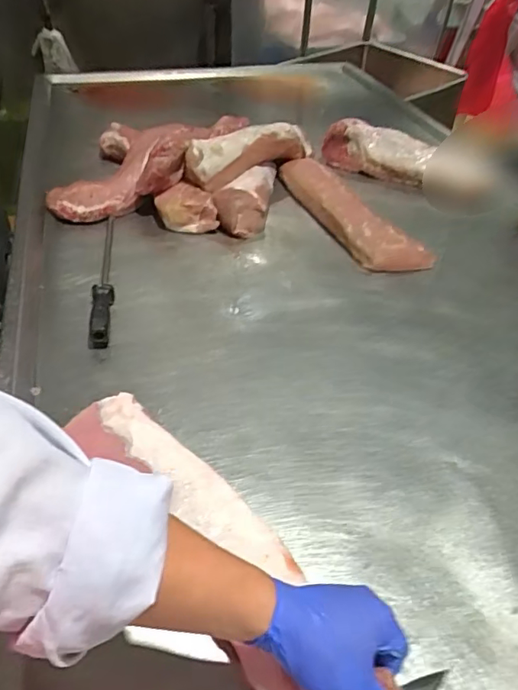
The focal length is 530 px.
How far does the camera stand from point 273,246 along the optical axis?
1.073 metres

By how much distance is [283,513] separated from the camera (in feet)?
1.995

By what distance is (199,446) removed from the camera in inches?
26.60

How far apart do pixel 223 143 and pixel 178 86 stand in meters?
0.774

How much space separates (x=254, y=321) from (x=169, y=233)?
30.2cm

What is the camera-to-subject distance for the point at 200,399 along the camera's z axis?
73.9 cm

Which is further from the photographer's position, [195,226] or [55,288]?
[195,226]

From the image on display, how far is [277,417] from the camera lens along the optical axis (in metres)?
0.720

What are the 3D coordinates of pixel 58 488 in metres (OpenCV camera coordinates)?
(-0.120, 0.086, 0.315)

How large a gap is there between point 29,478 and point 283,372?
51.9 cm

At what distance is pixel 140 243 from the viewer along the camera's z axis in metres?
1.036

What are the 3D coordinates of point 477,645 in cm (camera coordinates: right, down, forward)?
(21.0, 29.0, 50.8)

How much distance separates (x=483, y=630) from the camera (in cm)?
51.9

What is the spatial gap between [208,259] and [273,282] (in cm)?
14.0

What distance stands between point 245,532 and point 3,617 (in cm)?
27.5

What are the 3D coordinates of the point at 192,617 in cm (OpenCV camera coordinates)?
(-4.5, 18.4, 35.6)

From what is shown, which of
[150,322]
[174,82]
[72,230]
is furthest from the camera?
[174,82]

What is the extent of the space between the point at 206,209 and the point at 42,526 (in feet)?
2.763

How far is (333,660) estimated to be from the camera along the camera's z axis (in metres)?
0.370

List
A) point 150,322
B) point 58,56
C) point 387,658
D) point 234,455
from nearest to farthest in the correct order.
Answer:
point 387,658 < point 234,455 < point 150,322 < point 58,56

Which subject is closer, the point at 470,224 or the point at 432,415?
the point at 432,415

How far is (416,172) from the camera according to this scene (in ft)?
4.277

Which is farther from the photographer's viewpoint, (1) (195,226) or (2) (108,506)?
(1) (195,226)
